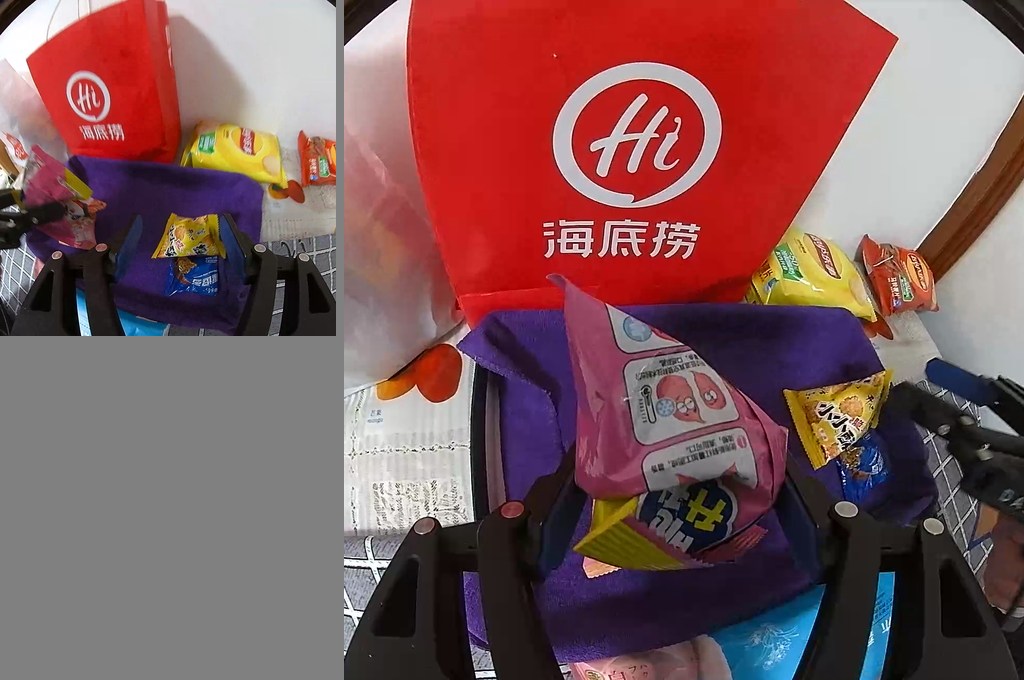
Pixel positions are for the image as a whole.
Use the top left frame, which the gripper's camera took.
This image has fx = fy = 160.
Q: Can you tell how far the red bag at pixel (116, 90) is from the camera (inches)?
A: 7.0 in
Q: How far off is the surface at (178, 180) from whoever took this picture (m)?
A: 0.245 m
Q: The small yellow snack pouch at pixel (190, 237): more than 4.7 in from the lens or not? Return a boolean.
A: True
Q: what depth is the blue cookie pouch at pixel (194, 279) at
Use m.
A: 0.146 m
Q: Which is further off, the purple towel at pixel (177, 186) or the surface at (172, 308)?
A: The purple towel at pixel (177, 186)
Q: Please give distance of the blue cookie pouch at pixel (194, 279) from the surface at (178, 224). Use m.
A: 0.069 m
